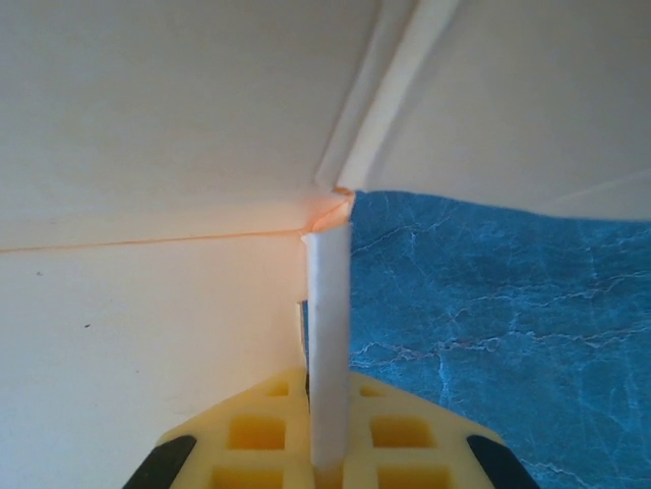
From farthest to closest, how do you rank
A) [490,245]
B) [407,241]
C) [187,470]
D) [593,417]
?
[407,241] > [490,245] > [593,417] > [187,470]

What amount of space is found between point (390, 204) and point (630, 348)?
0.409 ft

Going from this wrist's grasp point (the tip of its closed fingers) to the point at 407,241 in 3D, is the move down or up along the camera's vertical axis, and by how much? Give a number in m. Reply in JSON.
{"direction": "up", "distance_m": 0.035}

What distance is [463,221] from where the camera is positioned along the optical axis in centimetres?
19.7

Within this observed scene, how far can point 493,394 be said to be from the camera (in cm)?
16.7

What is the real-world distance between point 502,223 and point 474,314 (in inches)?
1.76

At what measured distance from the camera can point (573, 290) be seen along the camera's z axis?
16.4 cm

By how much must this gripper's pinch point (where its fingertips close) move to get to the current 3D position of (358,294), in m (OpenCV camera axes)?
(0.015, -0.006, 0.122)

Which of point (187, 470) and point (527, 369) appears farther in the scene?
point (527, 369)

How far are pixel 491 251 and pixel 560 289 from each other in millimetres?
33

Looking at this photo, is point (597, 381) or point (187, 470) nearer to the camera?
point (187, 470)

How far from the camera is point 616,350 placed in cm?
15.0

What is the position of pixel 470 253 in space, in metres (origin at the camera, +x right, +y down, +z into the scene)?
(0.068, 0.006, 0.191)

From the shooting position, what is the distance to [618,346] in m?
0.151

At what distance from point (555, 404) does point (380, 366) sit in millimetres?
76

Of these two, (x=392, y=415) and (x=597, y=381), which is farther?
(x=597, y=381)

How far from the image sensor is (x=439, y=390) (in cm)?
17.9

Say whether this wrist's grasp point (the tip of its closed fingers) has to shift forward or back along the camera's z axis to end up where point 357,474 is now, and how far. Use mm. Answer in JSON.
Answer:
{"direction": "back", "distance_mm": 40}

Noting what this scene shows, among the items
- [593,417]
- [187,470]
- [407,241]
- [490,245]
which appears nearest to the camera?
[187,470]

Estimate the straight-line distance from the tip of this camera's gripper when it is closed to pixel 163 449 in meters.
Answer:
0.043

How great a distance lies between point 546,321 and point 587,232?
0.042m

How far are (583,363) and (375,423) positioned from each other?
127 millimetres

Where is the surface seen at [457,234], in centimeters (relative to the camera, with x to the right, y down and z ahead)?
(6.3, -0.3, 19.7)

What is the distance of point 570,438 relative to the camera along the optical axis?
15.0 centimetres

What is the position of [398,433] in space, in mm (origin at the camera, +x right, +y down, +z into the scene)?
(12, 34, 71)

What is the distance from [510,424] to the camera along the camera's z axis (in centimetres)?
16.1

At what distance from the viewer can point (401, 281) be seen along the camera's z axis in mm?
205
